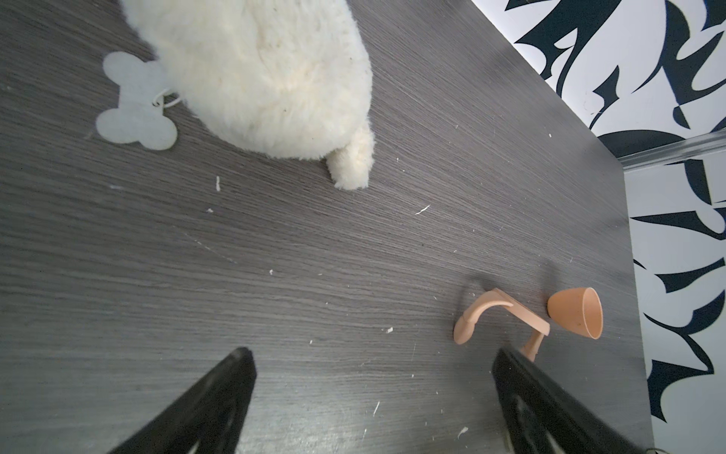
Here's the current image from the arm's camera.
For the bone tag at (135, 102) to be deleted by the crop, which half of the frame should be trimmed off, left or right?
=> Left.
Suppose the peach dome cap at (576, 312) is moved to where the bone tag at (135, 102) now sits. Which way does it go in the image, right or left?
=> Left.
